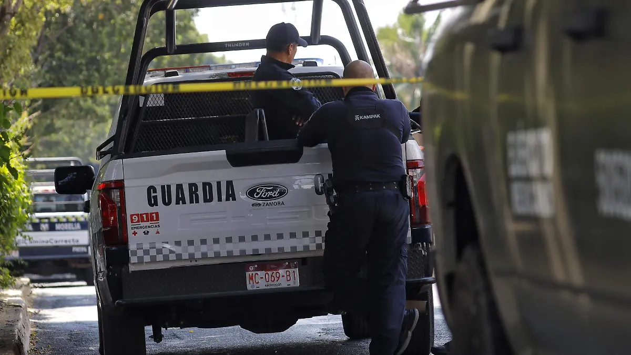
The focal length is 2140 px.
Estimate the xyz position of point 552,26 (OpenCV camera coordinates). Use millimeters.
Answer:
(636, -405, 5734)

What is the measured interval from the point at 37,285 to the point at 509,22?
38.6 m

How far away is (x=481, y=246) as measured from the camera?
7.55 metres

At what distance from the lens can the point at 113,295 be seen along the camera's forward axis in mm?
12375

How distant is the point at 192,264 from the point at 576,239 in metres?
7.10

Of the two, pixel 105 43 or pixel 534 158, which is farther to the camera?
pixel 105 43

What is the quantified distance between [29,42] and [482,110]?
105 ft

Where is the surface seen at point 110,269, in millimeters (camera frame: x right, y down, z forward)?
(-1183, 529, 12359)

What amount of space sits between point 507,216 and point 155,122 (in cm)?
859

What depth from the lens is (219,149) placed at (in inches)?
493

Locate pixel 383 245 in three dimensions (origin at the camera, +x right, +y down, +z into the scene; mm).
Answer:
(401, 399, 12586)

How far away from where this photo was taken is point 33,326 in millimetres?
22891

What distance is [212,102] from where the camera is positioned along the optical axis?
15.5 meters

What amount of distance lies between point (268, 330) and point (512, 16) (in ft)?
23.8

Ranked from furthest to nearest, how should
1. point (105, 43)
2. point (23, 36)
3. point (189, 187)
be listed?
point (105, 43) > point (23, 36) > point (189, 187)

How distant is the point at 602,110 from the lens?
5117 mm

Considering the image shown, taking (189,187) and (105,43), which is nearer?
(189,187)

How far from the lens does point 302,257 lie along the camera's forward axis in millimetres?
12727

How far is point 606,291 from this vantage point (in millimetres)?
5203

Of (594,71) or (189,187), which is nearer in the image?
(594,71)

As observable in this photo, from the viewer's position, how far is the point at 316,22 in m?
16.4

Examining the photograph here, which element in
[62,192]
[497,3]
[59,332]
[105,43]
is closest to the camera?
[497,3]

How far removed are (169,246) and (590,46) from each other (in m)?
7.29
